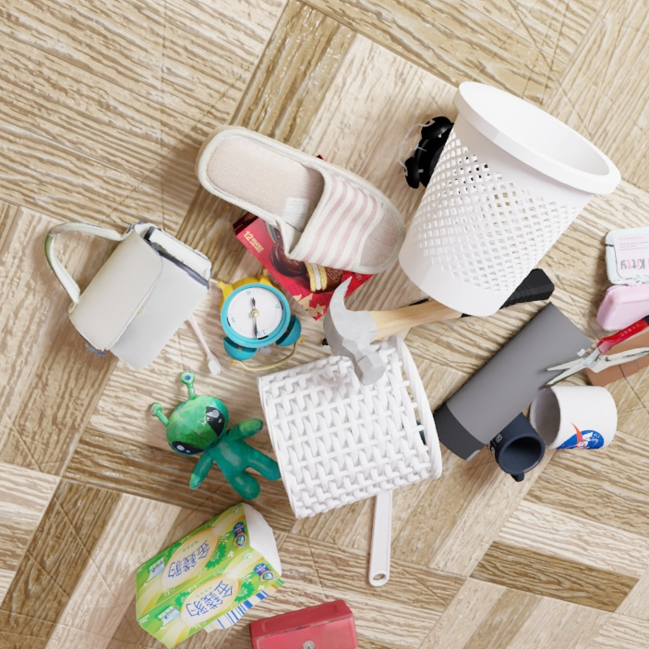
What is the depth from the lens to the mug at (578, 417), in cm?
123.5
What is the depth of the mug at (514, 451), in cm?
122.9
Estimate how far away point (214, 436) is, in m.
1.064
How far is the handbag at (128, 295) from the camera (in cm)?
95.4
